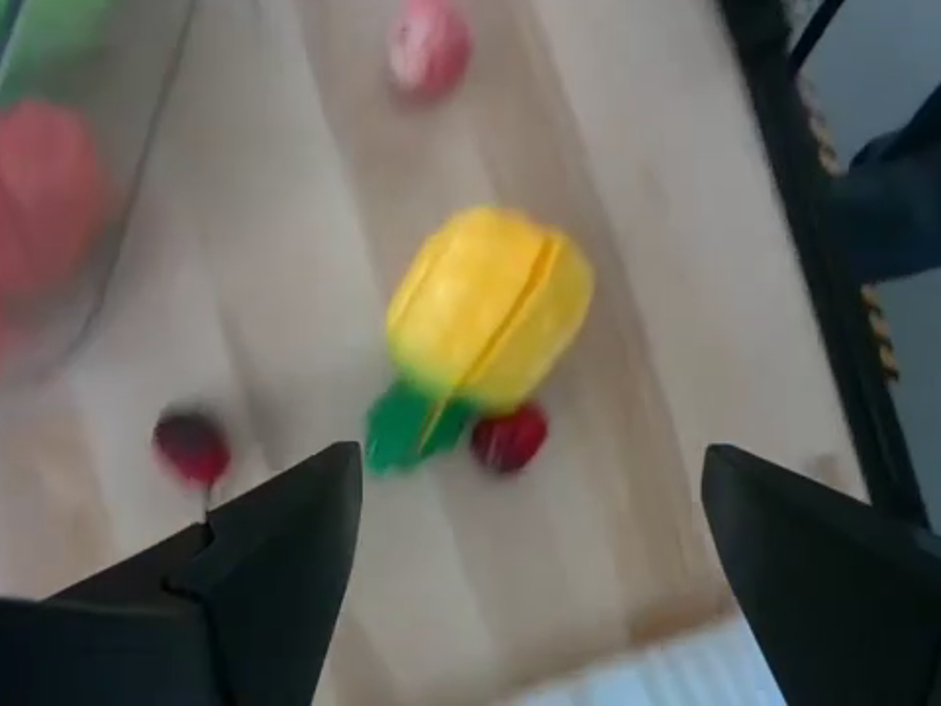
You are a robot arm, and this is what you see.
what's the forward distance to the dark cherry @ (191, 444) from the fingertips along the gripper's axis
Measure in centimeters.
Around 5.2 centimeters.

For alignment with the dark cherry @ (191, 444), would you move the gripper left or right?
Left.

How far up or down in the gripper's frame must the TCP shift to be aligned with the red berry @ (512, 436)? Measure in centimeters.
Down: 2.7 centimeters.

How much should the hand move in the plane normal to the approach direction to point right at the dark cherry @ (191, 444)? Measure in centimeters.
Left: 8.5 centimeters / down: 2.2 centimeters.

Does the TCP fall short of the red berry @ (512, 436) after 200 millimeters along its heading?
No.

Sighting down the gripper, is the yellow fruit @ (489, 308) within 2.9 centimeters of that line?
Yes.

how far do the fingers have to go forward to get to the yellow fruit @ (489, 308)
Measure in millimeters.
Around 54 millimeters.

